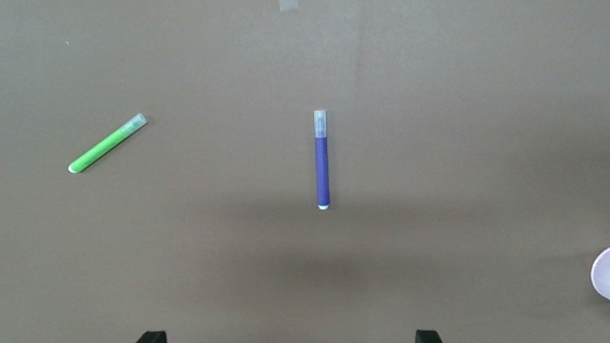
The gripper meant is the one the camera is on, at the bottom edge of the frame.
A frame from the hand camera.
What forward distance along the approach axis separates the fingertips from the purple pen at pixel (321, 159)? The purple pen at pixel (321, 159): 40.3 cm.
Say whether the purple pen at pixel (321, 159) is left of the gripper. No.
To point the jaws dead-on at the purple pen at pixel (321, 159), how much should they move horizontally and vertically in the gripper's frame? You'd move 1.3 cm to the right and 5.7 cm up.
